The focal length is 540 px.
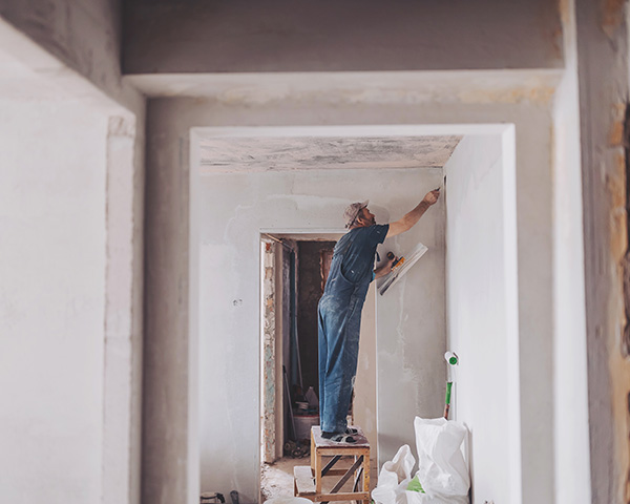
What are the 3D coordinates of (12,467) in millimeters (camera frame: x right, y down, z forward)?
(-1087, 775, 1954)

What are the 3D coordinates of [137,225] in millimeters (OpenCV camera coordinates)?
(-585, -88, 1789)

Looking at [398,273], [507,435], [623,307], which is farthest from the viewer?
[398,273]

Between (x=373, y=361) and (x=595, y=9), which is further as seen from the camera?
(x=373, y=361)

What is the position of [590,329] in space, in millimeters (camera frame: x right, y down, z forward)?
(786, 220, 1552)

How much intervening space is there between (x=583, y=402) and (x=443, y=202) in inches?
111

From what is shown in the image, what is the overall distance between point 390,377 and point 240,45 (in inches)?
122

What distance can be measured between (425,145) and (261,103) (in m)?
1.98

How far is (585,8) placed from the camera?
1591 millimetres

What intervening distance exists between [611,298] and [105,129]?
5.53 ft

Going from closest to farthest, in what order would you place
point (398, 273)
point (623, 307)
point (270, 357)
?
point (623, 307)
point (398, 273)
point (270, 357)

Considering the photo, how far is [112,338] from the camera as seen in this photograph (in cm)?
175

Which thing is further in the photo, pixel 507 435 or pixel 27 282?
pixel 507 435

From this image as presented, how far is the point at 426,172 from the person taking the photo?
4.27m

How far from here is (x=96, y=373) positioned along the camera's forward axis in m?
1.89

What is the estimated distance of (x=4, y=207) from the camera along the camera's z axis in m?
2.01

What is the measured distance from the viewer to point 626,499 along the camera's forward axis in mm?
1528

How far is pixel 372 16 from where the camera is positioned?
167cm

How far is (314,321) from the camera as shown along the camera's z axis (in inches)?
278

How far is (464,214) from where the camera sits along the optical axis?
3416 millimetres

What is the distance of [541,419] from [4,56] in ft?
6.51

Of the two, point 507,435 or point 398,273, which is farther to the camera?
point 398,273

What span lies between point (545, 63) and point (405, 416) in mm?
3118
